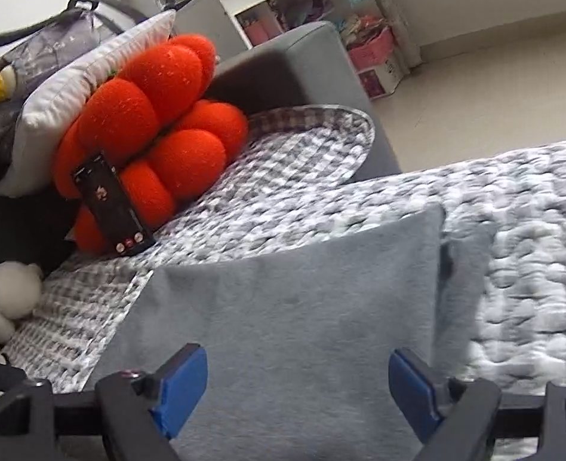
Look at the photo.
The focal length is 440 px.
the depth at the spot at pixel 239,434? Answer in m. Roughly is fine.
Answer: Roughly 0.22 metres.
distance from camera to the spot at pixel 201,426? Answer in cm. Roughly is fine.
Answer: Roughly 24 centimetres.
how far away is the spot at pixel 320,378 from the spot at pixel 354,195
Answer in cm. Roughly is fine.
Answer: Roughly 22 centimetres.
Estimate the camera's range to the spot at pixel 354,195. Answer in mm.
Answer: Roughly 410 millimetres.
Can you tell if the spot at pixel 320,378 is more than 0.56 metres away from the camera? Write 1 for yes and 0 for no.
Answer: 0
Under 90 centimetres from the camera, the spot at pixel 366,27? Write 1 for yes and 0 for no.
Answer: 0
